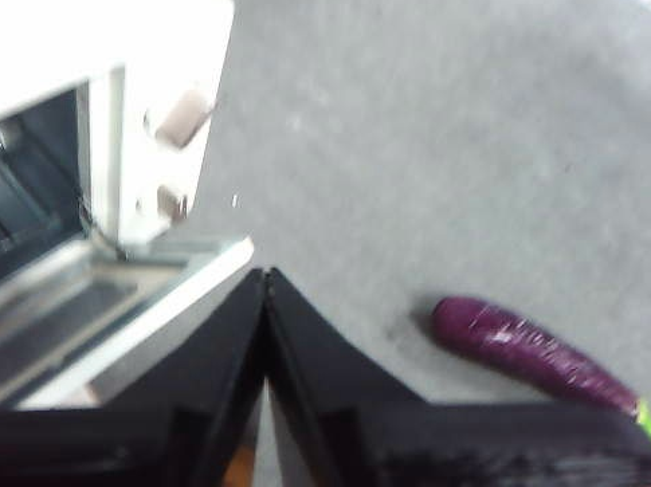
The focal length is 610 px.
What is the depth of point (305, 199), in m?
0.492
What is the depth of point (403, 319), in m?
0.444
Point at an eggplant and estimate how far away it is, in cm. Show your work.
Pixel: (473, 326)
Opposite edges: (434, 309), (645, 404)
Size in the image = √((645 − 434)² + (404 − 309)²) = 231 px
Physical size ≈ 16.2 cm
Distance from the camera = focal length × physical size ÷ size in the image = 610 × 16.2 ÷ 231 = 42.8 cm
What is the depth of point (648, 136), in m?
0.631
